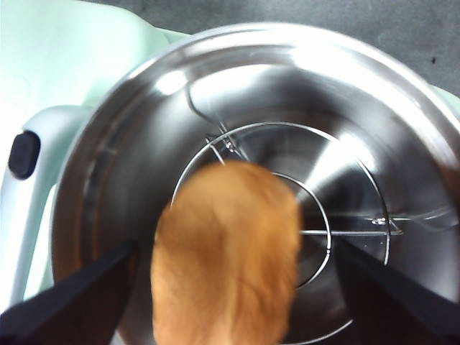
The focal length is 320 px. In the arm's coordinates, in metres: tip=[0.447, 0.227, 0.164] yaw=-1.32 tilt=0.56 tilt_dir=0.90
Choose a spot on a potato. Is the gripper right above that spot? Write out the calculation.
Potato: at (223, 255)
Spot straight below the gripper: (238, 249)
Gap right in the picture ~ 0.000 m
Gap up in the picture ~ 0.000 m
Picture right, in the arm's axes = (cos(yaw), sin(yaw)) = (cos(-1.32), sin(-1.32)) = (0.248, -0.969)
Picture up, in the arm's axes = (-sin(yaw), cos(yaw)) = (0.969, 0.248)
Move = gap right * picture right + gap up * picture up = 0.000 * (0.248, -0.969) + 0.000 * (0.969, 0.248) = (0.000, 0.000) m
New position = tip + move = (0.447, 0.227) + (0.000, 0.000) = (0.447, 0.227) m
Distance to move = sqrt(0.000**2 + 0.000**2) = 0.000 m
Lined up (within 0.02 m)? 0.000 < 0.02, so yes
